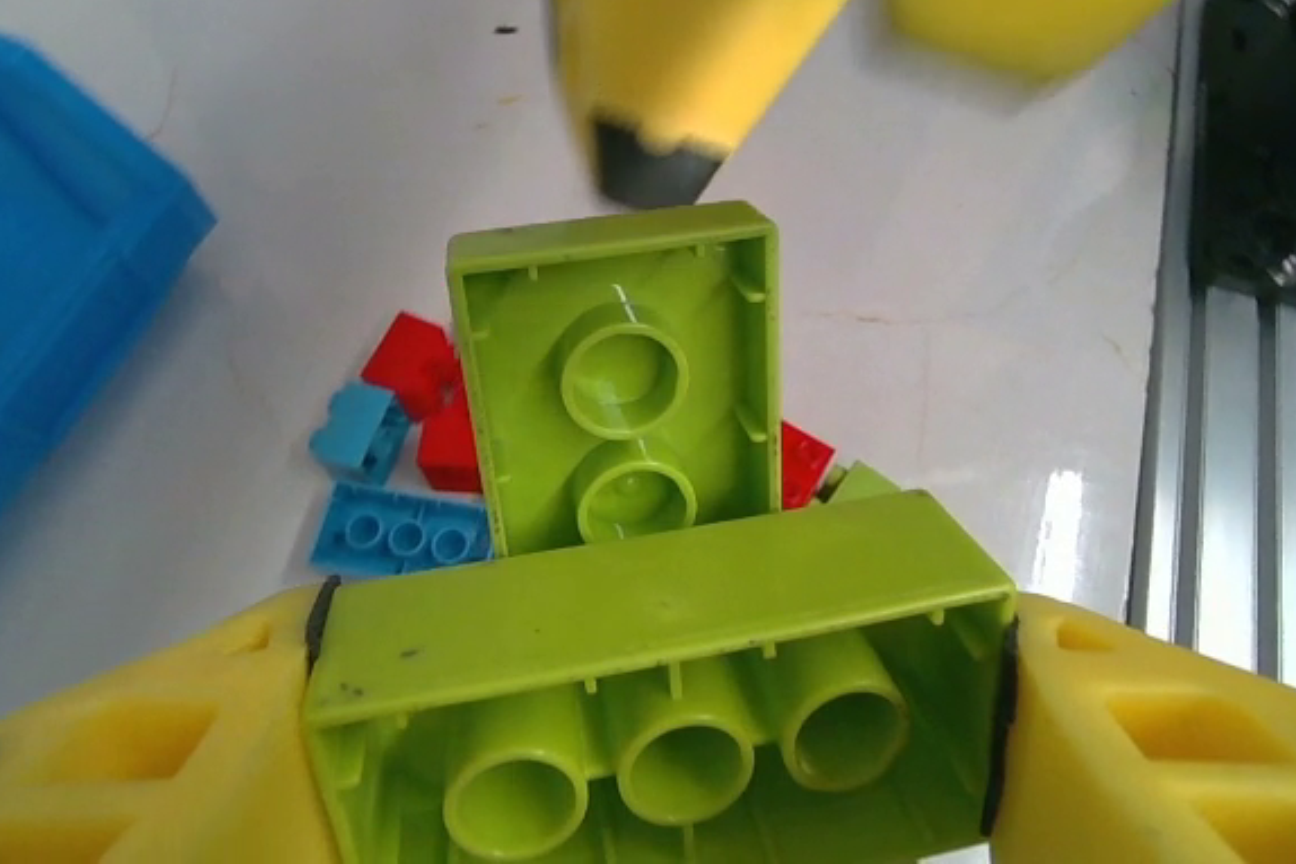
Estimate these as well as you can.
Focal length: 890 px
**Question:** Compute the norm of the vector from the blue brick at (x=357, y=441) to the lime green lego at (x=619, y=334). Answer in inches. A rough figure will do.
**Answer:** I'd say 10 inches.

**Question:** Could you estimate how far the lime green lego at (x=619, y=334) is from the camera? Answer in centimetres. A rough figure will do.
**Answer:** The depth is 10 centimetres.

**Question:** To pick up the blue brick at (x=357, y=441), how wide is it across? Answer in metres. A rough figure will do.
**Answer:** Just about 0.03 metres.

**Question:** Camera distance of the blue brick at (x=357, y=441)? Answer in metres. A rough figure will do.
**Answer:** Around 0.32 metres.

